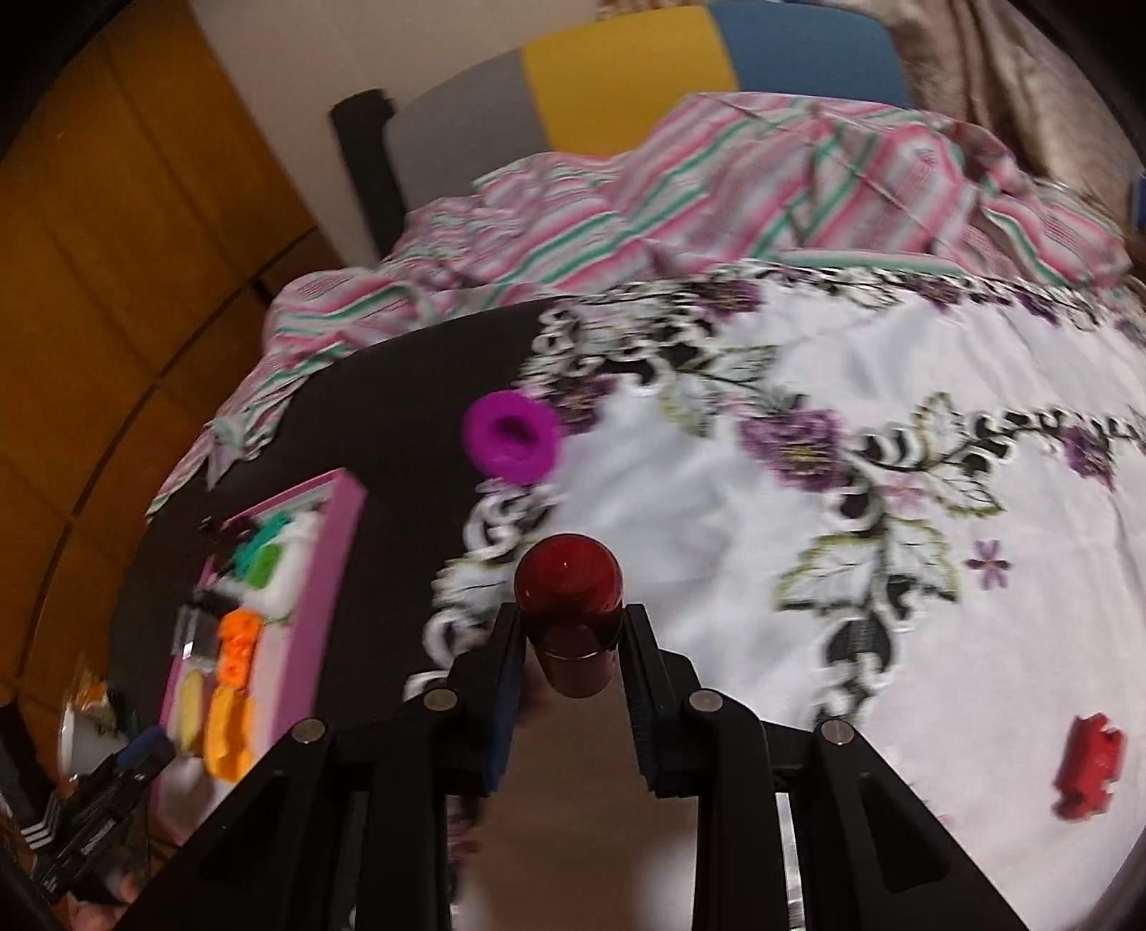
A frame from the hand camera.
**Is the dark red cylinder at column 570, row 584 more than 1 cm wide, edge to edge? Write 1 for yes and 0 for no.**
1

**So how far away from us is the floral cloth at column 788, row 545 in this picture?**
18.2 cm

